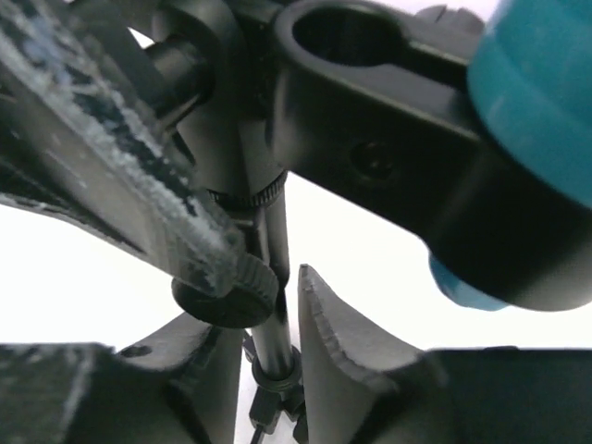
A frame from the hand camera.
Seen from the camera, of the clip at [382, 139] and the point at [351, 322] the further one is the point at [351, 322].
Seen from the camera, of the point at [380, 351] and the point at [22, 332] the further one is the point at [22, 332].
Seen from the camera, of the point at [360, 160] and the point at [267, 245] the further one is the point at [267, 245].
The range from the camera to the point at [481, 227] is 4.6 centimetres.
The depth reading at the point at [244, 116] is 6.3 centimetres.
